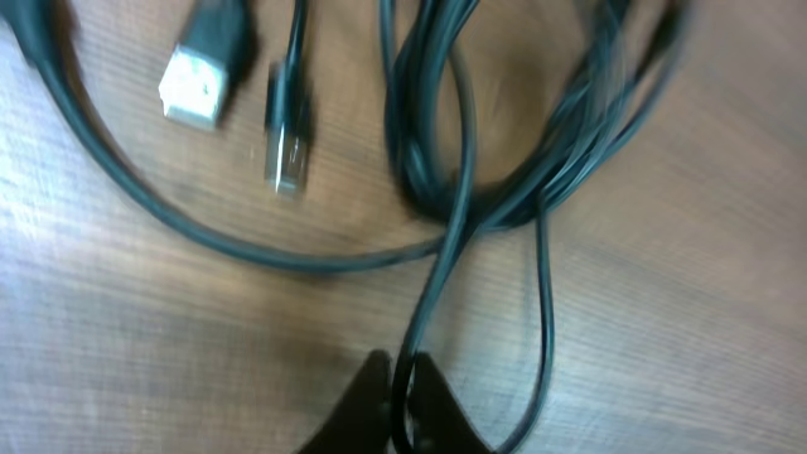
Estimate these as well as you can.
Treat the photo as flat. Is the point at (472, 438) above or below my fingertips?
The point at (472, 438) appears below the fingertips in the photo.
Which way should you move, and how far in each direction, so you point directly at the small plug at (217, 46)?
You'd go 4.6 cm left and 6.8 cm up.
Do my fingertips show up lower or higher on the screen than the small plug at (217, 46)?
In the frame, the fingertips appear lower than the small plug at (217, 46).
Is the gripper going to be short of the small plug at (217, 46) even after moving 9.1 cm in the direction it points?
no
